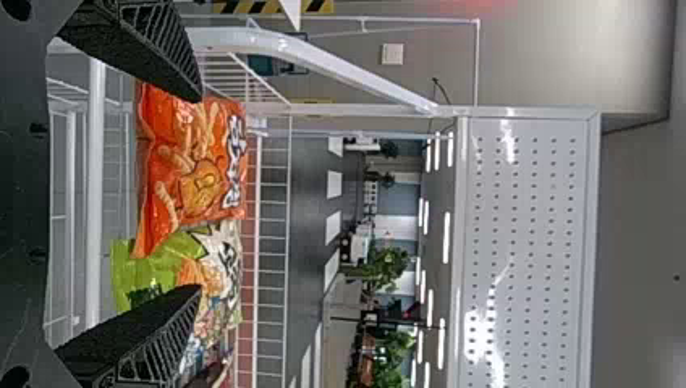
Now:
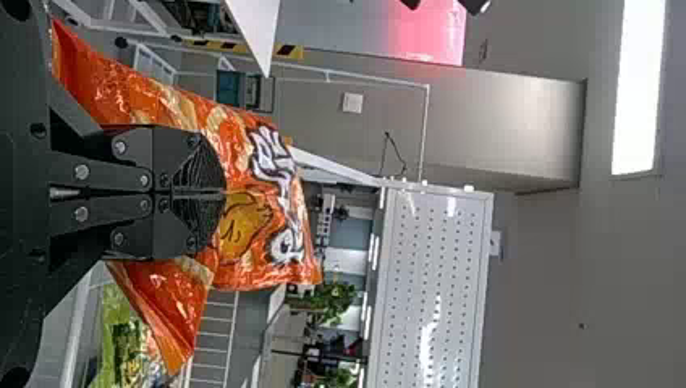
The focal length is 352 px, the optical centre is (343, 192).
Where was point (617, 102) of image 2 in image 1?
out of view
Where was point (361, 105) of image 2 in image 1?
[402, 55]
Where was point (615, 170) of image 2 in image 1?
out of view
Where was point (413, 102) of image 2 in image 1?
[461, 42]
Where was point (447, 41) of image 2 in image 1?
out of view
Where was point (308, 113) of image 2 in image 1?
hidden
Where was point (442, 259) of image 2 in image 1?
[534, 200]
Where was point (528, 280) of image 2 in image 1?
[604, 231]
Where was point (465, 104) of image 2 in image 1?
[521, 38]
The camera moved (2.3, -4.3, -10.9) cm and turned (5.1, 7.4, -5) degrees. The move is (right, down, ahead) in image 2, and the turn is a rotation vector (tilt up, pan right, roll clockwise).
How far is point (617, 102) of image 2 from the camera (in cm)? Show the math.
Match in image 1: out of view, so can't triangulate
Depth ≈ 202.8 cm
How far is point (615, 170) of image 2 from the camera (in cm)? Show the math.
Match in image 1: out of view, so can't triangulate
Depth ≈ 196.5 cm
